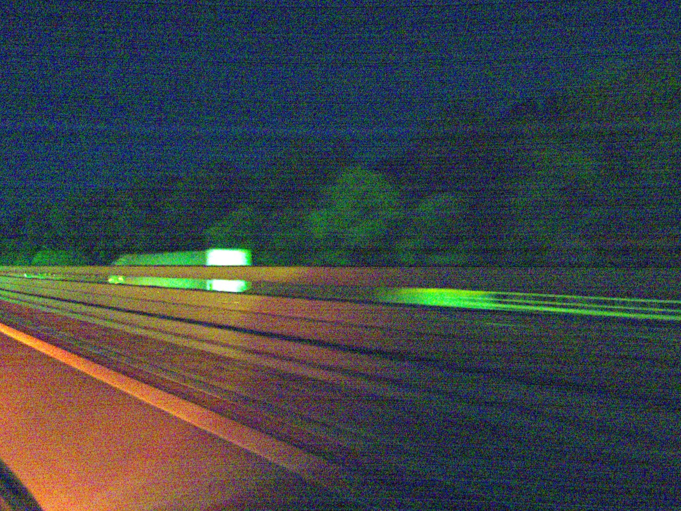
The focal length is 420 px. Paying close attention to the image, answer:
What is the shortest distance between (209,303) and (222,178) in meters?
42.4

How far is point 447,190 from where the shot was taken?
39412mm

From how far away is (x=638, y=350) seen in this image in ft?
7.42

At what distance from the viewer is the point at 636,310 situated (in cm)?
244

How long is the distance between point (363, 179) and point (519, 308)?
3569 cm

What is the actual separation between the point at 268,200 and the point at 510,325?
53657mm

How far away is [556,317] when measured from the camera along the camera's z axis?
250 centimetres

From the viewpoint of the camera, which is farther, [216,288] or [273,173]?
[273,173]

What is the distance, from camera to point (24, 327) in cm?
1009

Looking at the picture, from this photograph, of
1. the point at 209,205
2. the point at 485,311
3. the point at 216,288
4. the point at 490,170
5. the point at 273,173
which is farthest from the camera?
the point at 209,205

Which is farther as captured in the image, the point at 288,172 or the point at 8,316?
the point at 288,172

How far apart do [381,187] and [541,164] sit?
12.8m

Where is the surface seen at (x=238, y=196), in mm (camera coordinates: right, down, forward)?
(-16939, -9468, 70375)

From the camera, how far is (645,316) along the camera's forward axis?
2.21 m

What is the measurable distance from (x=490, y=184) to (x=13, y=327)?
118 ft

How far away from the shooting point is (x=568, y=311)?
8.36 feet

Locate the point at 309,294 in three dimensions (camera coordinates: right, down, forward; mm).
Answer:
(-297, 354, 3992)

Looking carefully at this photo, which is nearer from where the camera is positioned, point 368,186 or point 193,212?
point 368,186

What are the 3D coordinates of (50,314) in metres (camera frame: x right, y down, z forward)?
(-7.16, 1.41, 10.30)

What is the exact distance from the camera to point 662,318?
7.38ft

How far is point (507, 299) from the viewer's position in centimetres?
331

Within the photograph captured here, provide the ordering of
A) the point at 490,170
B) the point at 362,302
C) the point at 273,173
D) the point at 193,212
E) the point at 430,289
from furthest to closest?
the point at 193,212
the point at 273,173
the point at 490,170
the point at 362,302
the point at 430,289

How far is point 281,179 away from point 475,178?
2766 cm
